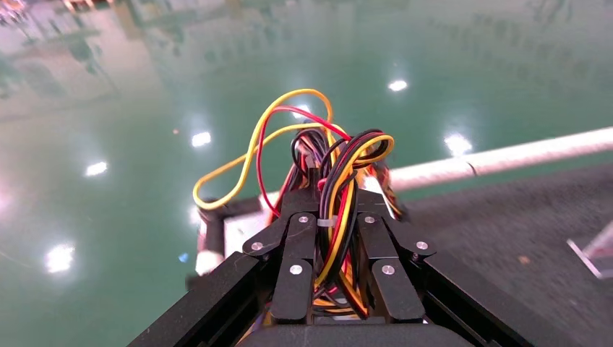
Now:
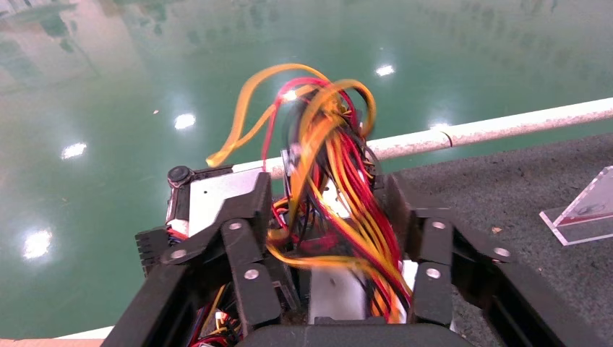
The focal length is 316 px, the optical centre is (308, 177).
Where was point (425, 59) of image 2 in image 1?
[439, 74]
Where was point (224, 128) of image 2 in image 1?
[240, 146]
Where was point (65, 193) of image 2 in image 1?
[88, 212]
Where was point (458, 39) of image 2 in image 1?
[472, 53]
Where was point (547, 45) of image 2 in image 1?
[564, 56]
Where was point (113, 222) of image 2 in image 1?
[134, 240]
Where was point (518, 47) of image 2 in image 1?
[534, 59]
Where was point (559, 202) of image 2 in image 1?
[588, 231]
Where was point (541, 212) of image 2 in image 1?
[570, 241]
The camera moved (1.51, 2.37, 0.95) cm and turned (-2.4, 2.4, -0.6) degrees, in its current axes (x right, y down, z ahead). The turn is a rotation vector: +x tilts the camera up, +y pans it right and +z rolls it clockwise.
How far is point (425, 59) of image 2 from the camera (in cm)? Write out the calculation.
Same point in image 1: (439, 74)
Lens distortion: small
With the camera's turn undone = (439, 74) rotated by (2.4, -2.4, 0.6) degrees = (427, 62)
Shift in y = 62 − 59 = 3 px, too small to triangulate
Estimated depth ≈ 248.9 cm
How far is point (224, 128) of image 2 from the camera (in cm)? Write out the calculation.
Same point in image 1: (240, 146)
Lens distortion: small
With the camera's turn undone = (240, 146) rotated by (2.4, -2.4, 0.6) degrees = (226, 131)
Shift in y = 131 − 128 = 3 px, too small to triangulate
Estimated depth ≈ 199.3 cm
